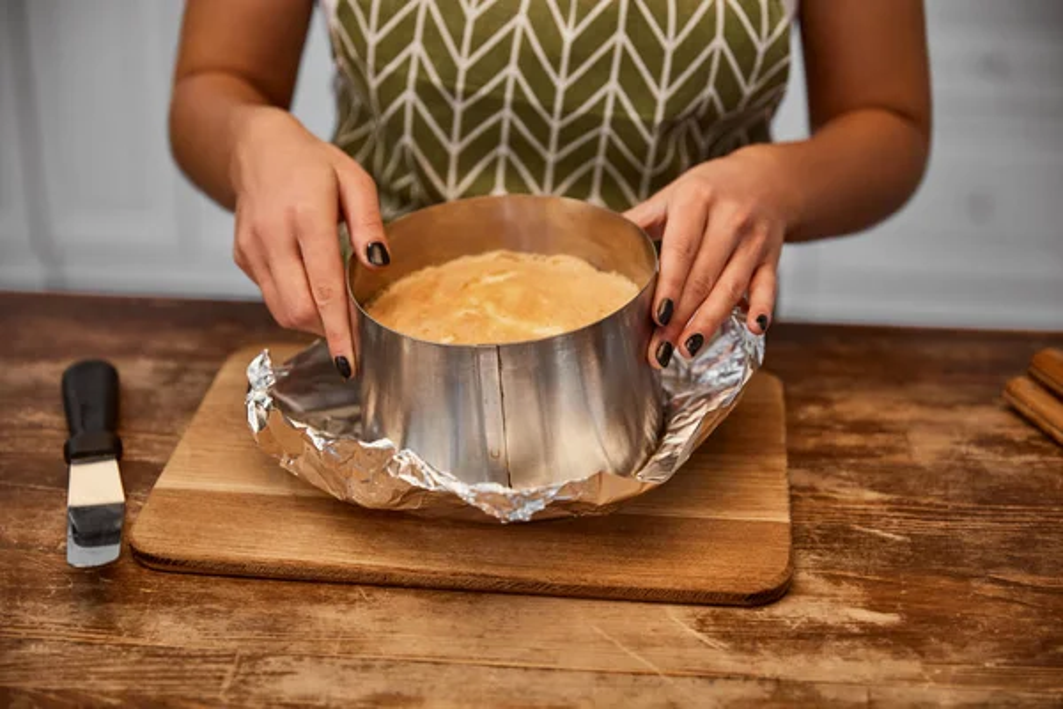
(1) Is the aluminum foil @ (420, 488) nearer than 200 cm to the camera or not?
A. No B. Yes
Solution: B
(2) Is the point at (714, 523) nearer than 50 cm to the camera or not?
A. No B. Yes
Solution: A
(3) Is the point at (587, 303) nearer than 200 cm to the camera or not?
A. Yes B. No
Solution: A
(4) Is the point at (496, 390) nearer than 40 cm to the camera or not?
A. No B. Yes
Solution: A
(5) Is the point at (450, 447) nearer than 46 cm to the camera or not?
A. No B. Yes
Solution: A
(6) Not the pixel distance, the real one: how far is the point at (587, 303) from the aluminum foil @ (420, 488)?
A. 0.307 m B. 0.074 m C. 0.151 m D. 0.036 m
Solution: C
